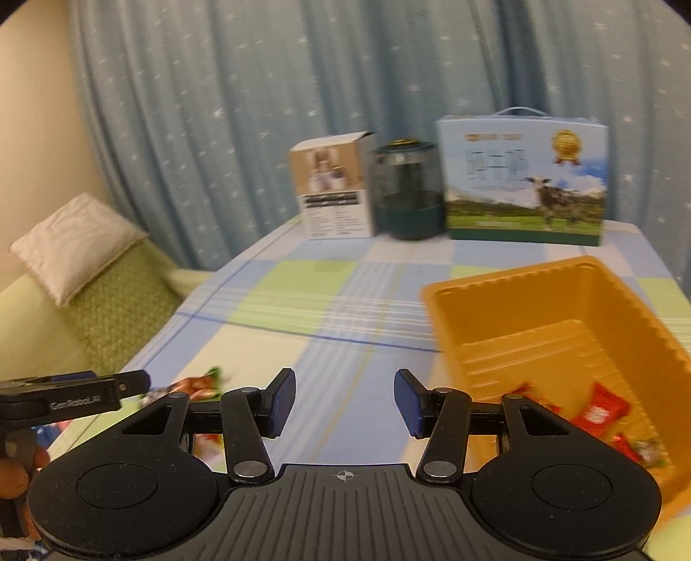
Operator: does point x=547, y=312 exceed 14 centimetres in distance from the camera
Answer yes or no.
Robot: yes
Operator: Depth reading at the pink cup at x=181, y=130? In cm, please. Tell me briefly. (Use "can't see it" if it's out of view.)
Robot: can't see it
